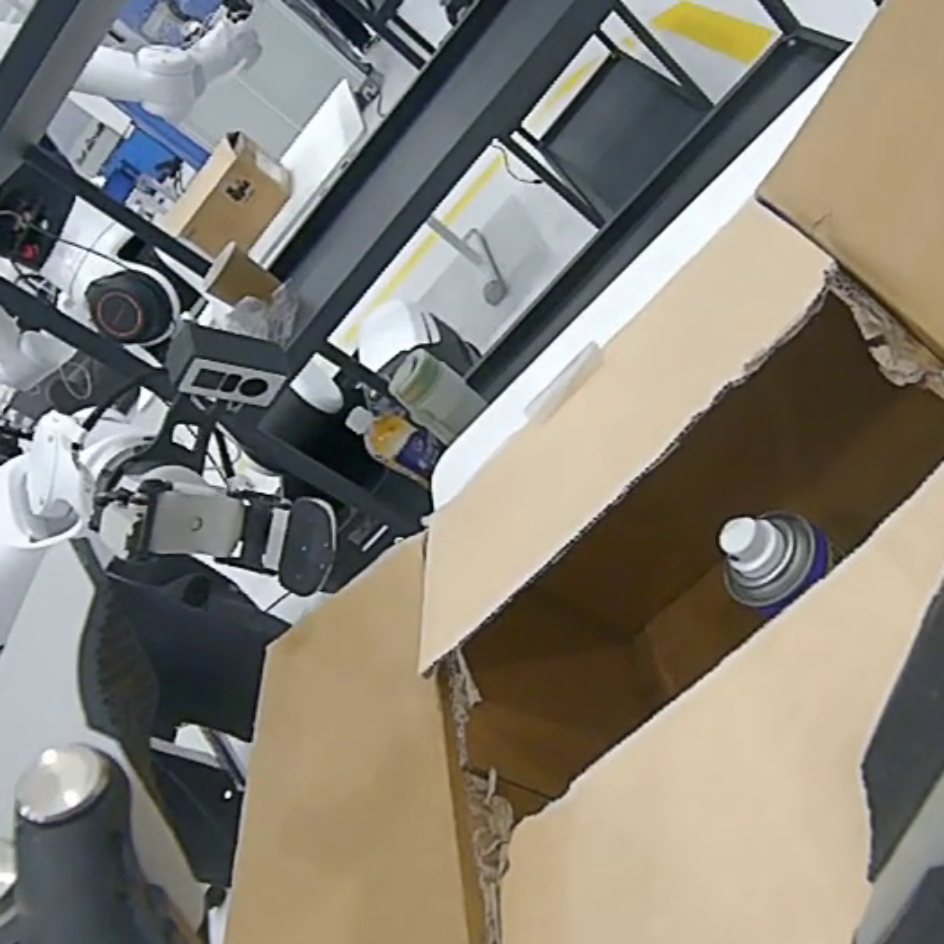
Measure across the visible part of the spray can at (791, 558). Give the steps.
True span ≈ 4.0 cm
Edges: (722, 574), (830, 550)
Span in pixels = sqrt((830 - 722)^2 + (574 - 550)^2) = 111 px
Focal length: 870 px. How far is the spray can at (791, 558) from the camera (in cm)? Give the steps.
Distance = focal length * true span / span in pixels = 870 * 4.0 / 111 = 31.4 cm
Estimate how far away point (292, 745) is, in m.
0.400
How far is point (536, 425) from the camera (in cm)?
41.4
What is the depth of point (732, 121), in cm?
115.8
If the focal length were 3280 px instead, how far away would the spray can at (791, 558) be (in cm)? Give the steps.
Distance = focal length * true span / span in pixels = 3280 * 4.0 / 111 = 118.2 cm
